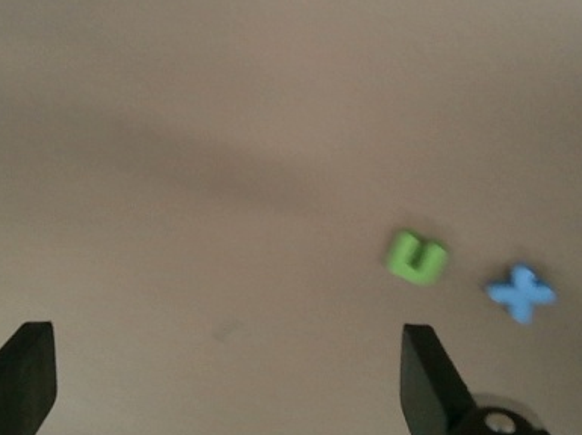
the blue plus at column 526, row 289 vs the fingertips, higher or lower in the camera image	higher
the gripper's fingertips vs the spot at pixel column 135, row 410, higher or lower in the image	higher
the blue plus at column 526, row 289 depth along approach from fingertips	12.6 cm
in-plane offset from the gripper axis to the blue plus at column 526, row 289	right 14.1 cm and down 2.6 cm
